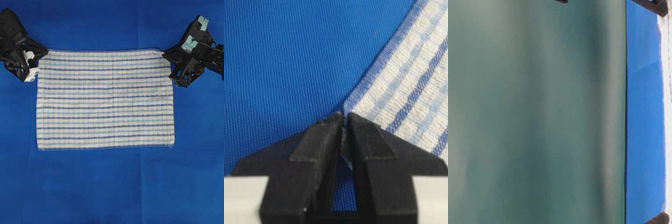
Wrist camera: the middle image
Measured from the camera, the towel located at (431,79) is 6.4 in away.
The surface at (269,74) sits 6.2 in from the camera.
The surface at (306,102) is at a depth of 6.0 in.
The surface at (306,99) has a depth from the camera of 6.1 in.
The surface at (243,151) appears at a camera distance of 6.0 in.
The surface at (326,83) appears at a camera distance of 6.2 in.
